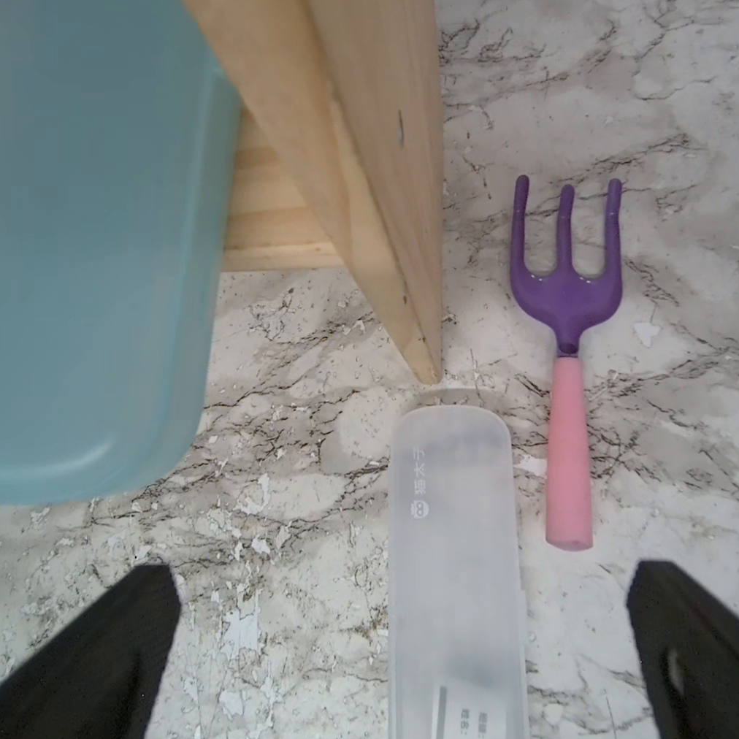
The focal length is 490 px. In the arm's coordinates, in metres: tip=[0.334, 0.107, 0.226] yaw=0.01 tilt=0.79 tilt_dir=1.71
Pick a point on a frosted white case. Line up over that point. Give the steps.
Frosted white case: pixel (453, 564)
Where the gripper would land: (443, 528)
Gap right in the picture: about 0.006 m
Gap up in the picture: about -0.018 m
Picture right, in the arm's axes = (cos(yaw), sin(yaw)) = (cos(0.01), sin(0.01)) = (1.000, 0.010)
Picture up, in the arm's axes = (-sin(yaw), cos(yaw)) = (-0.010, 1.000)
Move = gap right * picture right + gap up * picture up = 0.006 * (1.000, 0.010) + (-0.018) * (-0.010, 1.000) = (0.006, -0.018) m
Target = tip + move = (0.334, 0.107) + (0.006, -0.018) = (0.340, 0.089) m
Length of the move = sqrt(0.006^2 + (-0.018)^2) = 0.019 m
Lined up before moving (within 0.02 m)? 0.019 < 0.02, so yes
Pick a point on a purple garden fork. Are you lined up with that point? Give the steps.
Purple garden fork: pixel (567, 276)
Where the gripper would land: (443, 528)
Gap right in the picture: about 0.085 m
Gap up in the picture: about 0.144 m
Picture right, in the arm's axes = (cos(yaw), sin(yaw)) = (cos(0.01), sin(0.01)) = (1.000, 0.010)
Picture up, in the arm's axes = (-sin(yaw), cos(yaw)) = (-0.010, 1.000)
Move = gap right * picture right + gap up * picture up = 0.085 * (1.000, 0.010) + 0.144 * (-0.010, 1.000) = (0.084, 0.145) m
Target = tip + move = (0.334, 0.107) + (0.084, 0.145) = (0.418, 0.252) m
Length of the move = sqrt(0.084^2 + 0.145^2) = 0.168 m
Lined up (within 0.02 m)? 0.168 >= 0.02, so no
